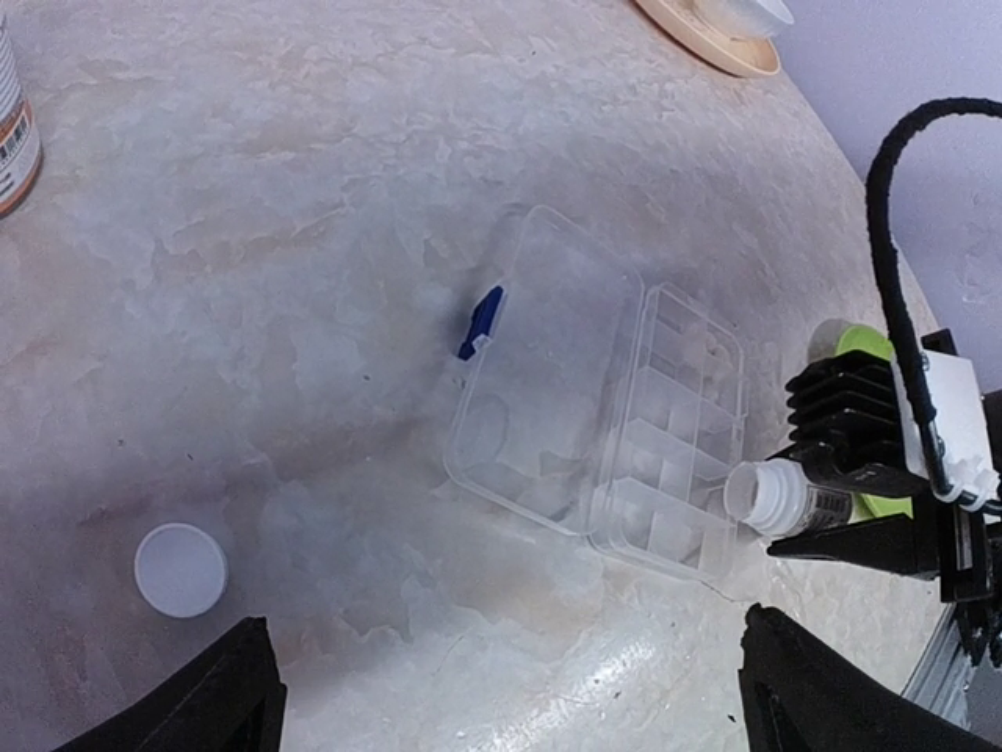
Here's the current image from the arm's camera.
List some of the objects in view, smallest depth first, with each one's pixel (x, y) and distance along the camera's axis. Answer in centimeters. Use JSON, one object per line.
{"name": "white bottle cap", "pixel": [180, 571], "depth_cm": 13.6}
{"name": "white bottle cap", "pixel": [769, 497], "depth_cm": 19.9}
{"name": "green plastic object", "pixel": [858, 337], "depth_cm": 33.0}
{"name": "beige plate", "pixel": [735, 57], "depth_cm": 39.8}

